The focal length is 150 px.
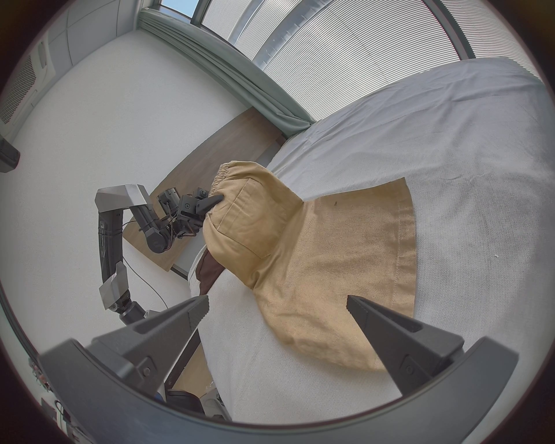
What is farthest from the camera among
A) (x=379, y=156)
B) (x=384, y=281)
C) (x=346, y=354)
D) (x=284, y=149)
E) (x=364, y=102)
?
(x=284, y=149)

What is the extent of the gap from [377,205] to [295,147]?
33.23 inches

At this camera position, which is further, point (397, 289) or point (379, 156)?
point (379, 156)

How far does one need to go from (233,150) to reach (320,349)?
1.252m

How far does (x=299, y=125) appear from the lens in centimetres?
112.8

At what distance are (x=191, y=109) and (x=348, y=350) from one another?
5.030 ft

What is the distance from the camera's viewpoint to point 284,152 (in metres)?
1.026

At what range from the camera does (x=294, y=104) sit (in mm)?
1035

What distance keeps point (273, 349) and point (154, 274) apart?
98.9 cm

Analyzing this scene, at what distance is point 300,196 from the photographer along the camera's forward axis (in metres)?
0.418

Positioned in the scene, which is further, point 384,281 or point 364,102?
point 364,102

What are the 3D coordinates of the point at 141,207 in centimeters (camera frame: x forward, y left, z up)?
(28.4, 32.6, 3.8)

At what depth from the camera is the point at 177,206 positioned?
32.2cm

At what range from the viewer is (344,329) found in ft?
0.448

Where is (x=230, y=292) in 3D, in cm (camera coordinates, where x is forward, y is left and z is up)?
(36.1, 12.1, -18.1)

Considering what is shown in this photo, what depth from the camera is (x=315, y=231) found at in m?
0.272

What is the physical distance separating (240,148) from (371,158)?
107.3cm

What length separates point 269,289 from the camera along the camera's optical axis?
0.258 metres

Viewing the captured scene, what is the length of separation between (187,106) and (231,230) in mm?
1326

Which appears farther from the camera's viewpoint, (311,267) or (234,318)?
(234,318)

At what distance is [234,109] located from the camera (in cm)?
113.2

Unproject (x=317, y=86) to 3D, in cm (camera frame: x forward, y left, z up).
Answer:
(87.6, -31.2, 103.5)

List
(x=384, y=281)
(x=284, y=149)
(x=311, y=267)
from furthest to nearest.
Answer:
(x=284, y=149)
(x=311, y=267)
(x=384, y=281)
